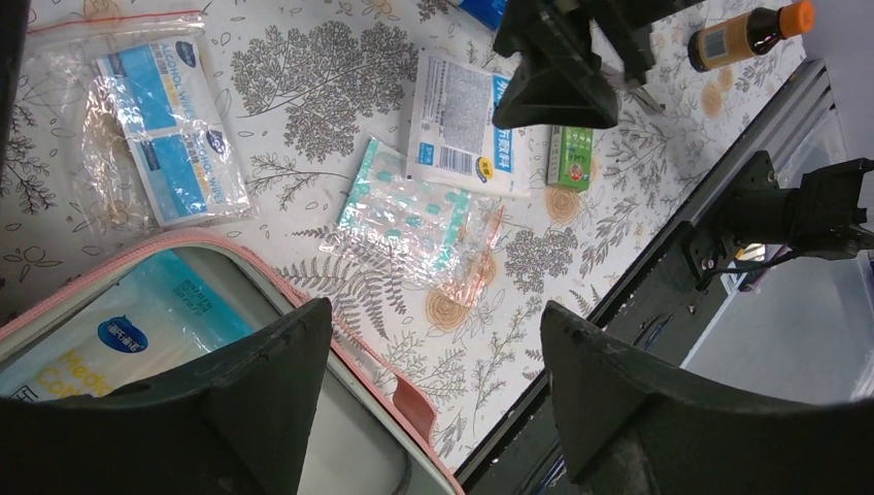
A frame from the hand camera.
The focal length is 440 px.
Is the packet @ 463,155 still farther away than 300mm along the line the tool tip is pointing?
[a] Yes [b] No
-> [b]
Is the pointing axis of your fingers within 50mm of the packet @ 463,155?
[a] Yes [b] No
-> [b]
